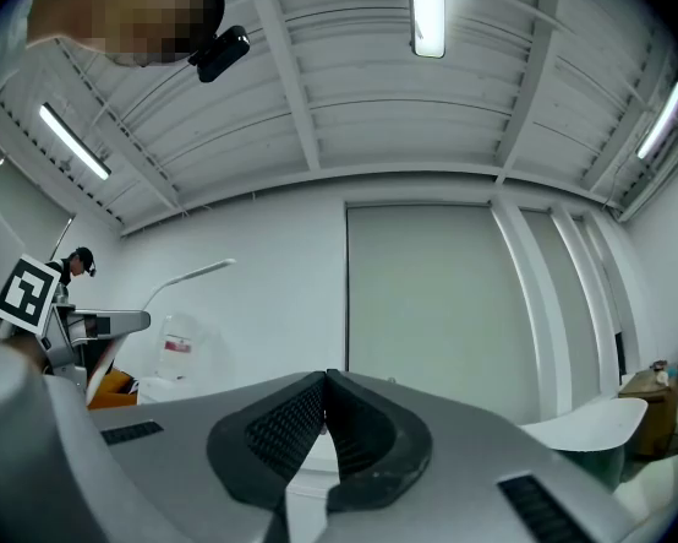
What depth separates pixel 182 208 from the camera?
178.5cm

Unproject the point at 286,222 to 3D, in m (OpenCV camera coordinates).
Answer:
(-0.454, -0.435, 1.565)

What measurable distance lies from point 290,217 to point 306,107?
906 mm

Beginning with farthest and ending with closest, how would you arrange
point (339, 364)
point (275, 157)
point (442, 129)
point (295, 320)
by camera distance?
1. point (275, 157)
2. point (442, 129)
3. point (295, 320)
4. point (339, 364)

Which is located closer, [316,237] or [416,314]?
[416,314]

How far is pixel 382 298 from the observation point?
130.7 cm

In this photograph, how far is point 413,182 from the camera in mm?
1580

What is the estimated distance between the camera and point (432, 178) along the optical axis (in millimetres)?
1581

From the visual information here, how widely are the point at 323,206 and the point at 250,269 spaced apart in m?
0.829

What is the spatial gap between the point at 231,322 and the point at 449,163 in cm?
223.2

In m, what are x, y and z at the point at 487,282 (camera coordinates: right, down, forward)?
(1.188, 0.077, 1.266)

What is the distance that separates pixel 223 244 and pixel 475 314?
7.206ft

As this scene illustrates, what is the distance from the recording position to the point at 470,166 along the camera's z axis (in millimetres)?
1397

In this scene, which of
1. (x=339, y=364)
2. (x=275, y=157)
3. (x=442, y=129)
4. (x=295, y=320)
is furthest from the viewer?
(x=275, y=157)

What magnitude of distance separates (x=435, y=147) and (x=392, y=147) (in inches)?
16.04

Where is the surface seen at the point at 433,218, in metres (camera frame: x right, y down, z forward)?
(0.876, -0.488, 1.591)

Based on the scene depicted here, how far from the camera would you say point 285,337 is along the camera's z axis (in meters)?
1.103

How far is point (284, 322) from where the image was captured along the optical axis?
1.149 meters

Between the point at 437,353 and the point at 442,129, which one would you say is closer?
the point at 437,353

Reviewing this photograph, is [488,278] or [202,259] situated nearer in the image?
[488,278]

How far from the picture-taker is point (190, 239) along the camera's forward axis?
1.682 m

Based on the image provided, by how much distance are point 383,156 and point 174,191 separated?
7.937 feet

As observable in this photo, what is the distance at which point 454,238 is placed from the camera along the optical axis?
1.475 metres
